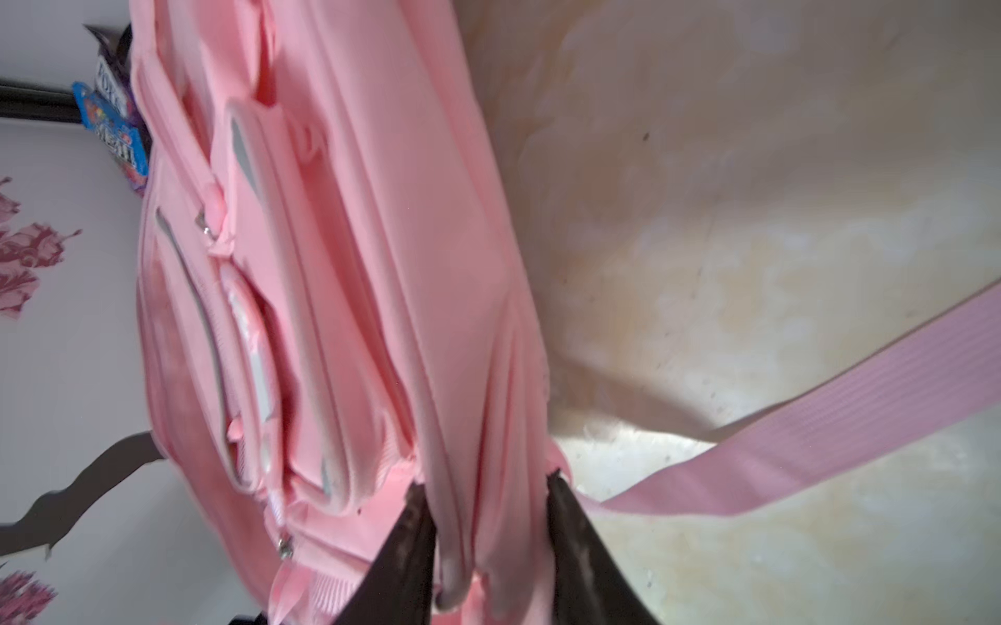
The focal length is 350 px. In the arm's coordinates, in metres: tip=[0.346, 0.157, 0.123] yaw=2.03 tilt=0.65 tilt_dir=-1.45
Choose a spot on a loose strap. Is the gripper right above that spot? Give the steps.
Loose strap: pixel (812, 423)
Where the gripper would land: (492, 503)
Offset right in the image ≈ 0.076 m
Offset up in the image ≈ -0.003 m
Image right, in the arm's axes = (cos(yaw), sin(yaw)) = (cos(2.03), sin(2.03)) = (-0.443, 0.896)
Image up, in the arm's axes = (-sin(yaw), cos(yaw)) = (-0.896, -0.443)
Move = offset right * image right + offset up * image up = 0.076 * (-0.443, 0.896) + (-0.003) * (-0.896, -0.443) = (-0.031, 0.069) m
Goal = tip + move = (0.346, 0.157) + (-0.031, 0.069) = (0.315, 0.226) m
Length of the move = sqrt((-0.031)^2 + 0.069^2) = 0.076 m
Lined up (within 0.02 m)? 0.076 >= 0.02, so no
